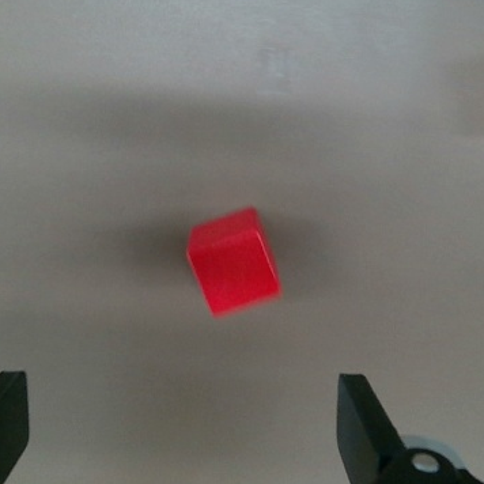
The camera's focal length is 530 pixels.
the red block at (230, 256) depth value: 33.0 cm.
width of the red block at (230, 256) in scene: 5.0 cm.
